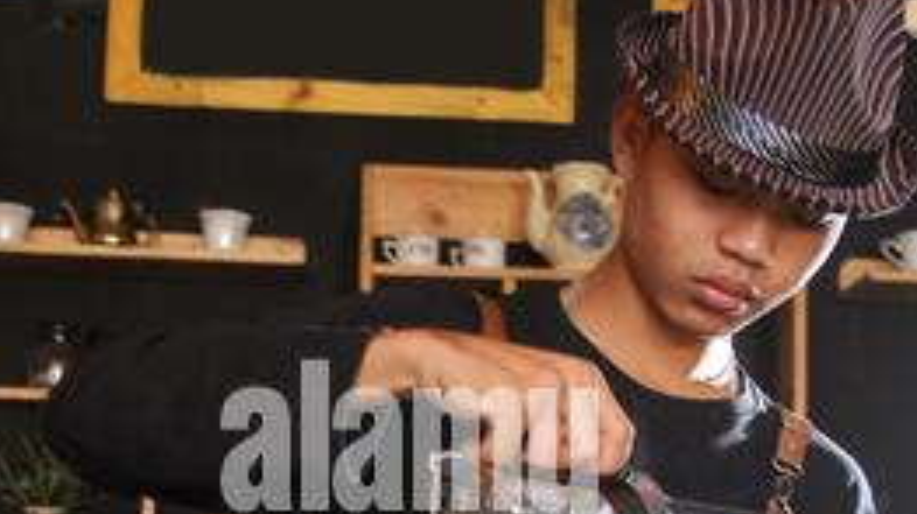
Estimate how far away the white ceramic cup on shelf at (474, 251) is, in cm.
403.5
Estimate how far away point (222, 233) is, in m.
4.06
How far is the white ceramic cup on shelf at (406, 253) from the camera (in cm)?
402.7
